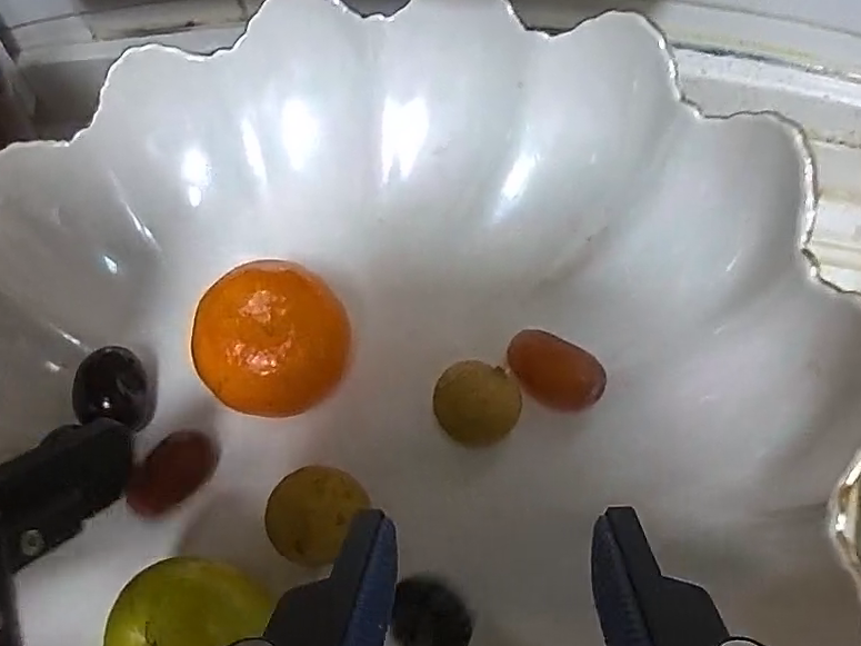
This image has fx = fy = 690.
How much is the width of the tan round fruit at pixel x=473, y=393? approx. 2.3 centimeters
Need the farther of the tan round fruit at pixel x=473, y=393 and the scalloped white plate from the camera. the scalloped white plate
